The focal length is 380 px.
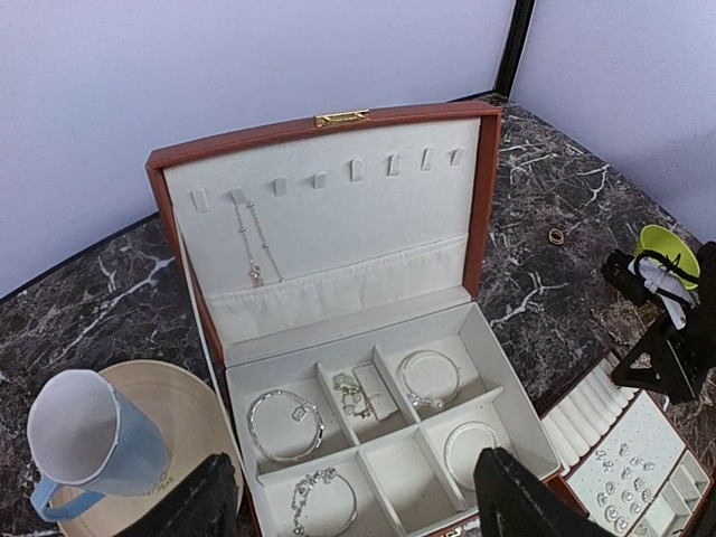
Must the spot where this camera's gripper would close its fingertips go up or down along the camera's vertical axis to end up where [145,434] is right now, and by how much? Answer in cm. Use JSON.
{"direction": "down", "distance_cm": 6.7}

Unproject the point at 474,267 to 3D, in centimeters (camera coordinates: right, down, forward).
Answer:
(11.0, -0.2, 32.4)

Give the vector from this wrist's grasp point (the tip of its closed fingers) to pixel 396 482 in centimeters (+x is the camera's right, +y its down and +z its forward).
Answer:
(3.8, 12.2, 19.2)

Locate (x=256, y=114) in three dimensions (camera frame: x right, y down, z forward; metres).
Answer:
(-0.129, -0.218, 0.500)

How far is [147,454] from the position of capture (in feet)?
0.77

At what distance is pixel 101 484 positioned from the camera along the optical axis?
186 millimetres

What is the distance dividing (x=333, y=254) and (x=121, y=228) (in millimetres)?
367

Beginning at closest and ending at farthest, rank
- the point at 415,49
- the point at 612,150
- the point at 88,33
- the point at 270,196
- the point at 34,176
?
the point at 270,196, the point at 88,33, the point at 34,176, the point at 415,49, the point at 612,150

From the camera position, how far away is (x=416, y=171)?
10.39 inches

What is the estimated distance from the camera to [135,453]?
0.704 ft

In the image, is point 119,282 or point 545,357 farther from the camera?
point 119,282

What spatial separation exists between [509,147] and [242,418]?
58.8cm

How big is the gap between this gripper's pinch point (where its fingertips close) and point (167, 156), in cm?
19.0

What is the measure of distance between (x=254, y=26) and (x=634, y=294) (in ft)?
1.66

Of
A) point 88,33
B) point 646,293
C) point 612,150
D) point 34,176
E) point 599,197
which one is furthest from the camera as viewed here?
point 612,150

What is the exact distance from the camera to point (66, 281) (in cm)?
40.2

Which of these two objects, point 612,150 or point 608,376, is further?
point 612,150

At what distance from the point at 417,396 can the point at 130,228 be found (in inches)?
16.50

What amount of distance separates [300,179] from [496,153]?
5.60 inches

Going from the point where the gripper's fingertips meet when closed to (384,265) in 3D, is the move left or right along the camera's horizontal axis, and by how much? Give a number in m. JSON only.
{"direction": "right", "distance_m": 0.026}

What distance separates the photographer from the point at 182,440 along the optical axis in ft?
0.97

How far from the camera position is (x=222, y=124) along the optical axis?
47.7cm

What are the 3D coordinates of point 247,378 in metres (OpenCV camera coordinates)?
(-0.085, 0.091, 0.307)

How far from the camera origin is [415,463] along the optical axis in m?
0.29

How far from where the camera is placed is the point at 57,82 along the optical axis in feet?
0.98

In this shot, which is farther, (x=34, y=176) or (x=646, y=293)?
(x=34, y=176)

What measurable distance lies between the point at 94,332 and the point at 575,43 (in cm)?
95.0
